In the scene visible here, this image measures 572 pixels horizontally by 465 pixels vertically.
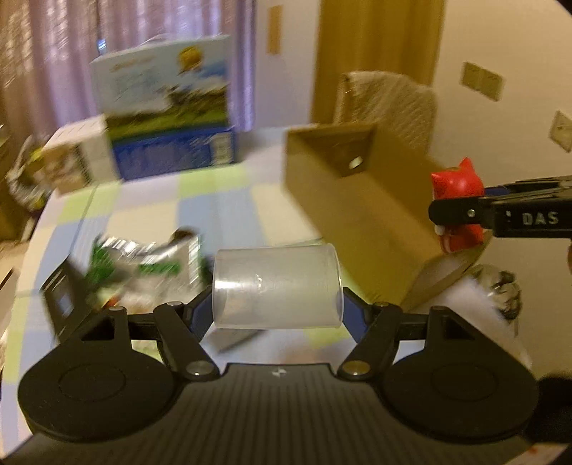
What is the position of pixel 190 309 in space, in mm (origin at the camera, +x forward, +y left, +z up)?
(108, 39, -36)

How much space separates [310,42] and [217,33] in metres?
0.799

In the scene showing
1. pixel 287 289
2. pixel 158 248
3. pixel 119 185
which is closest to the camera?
pixel 287 289

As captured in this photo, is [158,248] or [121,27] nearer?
[158,248]

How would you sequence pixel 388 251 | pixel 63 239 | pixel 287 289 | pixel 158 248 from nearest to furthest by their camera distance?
1. pixel 287 289
2. pixel 388 251
3. pixel 158 248
4. pixel 63 239

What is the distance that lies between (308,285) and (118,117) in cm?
52.2

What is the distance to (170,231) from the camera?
1.426 feet

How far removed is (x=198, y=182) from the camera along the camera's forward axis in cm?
54.2

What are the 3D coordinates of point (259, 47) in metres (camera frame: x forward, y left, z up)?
(1.118, 0.099, 0.894)

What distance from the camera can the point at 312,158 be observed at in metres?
0.381

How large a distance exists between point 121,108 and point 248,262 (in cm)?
48.4

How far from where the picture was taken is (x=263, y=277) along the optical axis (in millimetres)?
140

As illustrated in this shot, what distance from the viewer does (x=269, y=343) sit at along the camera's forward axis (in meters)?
0.302

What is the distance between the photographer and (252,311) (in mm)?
133

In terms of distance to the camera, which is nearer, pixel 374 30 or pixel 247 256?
pixel 247 256

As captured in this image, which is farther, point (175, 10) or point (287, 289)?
point (175, 10)

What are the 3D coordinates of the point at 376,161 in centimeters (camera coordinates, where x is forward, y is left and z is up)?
(54.2, -21.3, 14.3)

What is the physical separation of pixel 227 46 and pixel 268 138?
316 millimetres

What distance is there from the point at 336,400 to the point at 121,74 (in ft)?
1.853

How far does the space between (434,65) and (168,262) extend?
41.99 inches

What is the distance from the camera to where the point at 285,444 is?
0.037 m

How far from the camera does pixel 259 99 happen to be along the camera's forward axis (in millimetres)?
1324

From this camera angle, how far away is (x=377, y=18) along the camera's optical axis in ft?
1.947
